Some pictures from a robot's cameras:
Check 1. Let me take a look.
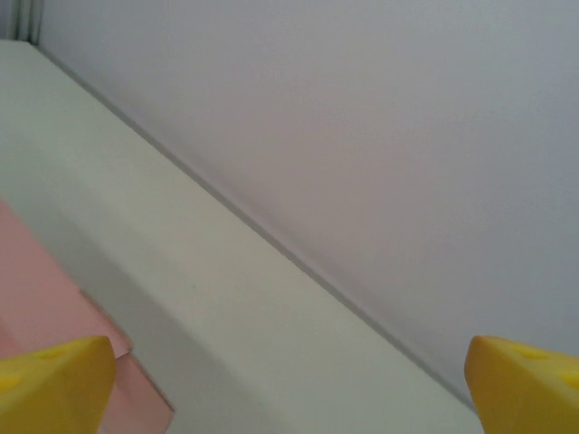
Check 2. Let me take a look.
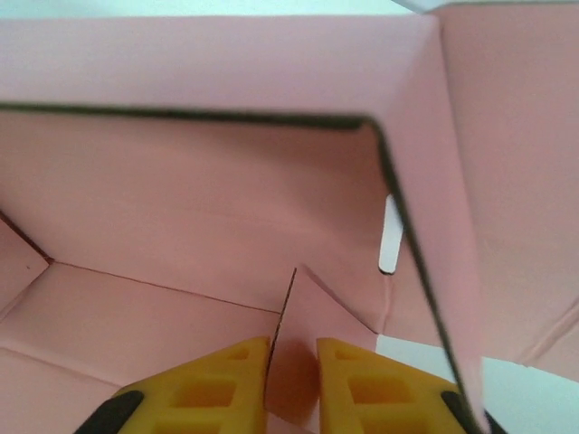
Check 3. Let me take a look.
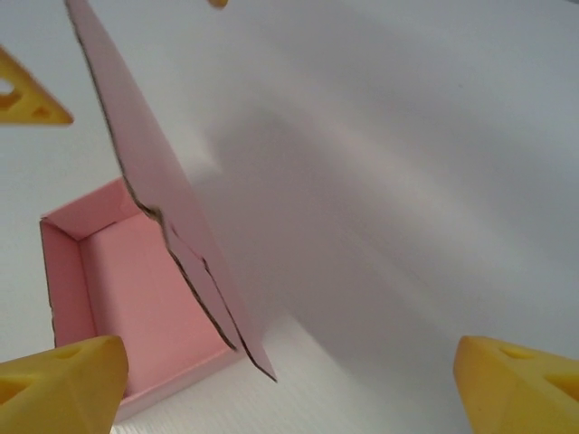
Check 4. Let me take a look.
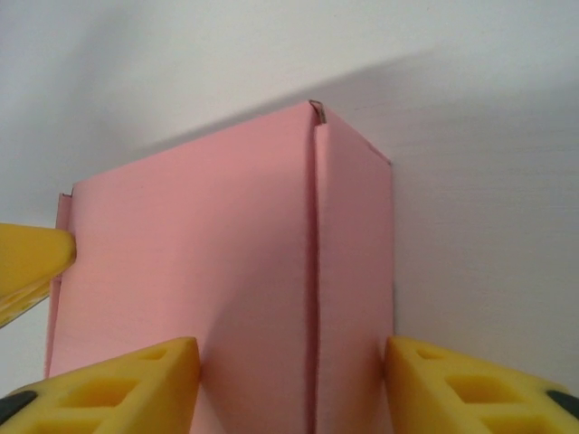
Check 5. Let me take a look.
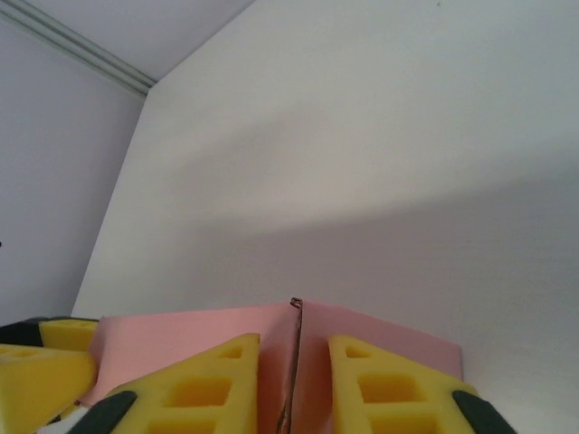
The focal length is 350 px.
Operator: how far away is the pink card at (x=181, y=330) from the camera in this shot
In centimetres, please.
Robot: 12.5 cm
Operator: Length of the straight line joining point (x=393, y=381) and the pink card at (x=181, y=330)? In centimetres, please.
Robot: 8.1 cm
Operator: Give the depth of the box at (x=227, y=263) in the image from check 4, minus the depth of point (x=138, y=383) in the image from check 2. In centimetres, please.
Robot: 2.7 cm
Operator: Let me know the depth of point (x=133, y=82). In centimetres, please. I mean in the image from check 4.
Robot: 22.2 cm
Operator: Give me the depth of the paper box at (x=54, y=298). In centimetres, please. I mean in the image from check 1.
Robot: 18.8 cm
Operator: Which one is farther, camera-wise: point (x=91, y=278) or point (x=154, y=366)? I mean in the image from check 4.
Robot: point (x=91, y=278)
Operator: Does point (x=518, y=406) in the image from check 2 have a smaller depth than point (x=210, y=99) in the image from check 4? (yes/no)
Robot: no
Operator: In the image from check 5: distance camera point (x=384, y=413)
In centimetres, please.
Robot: 5.8 cm
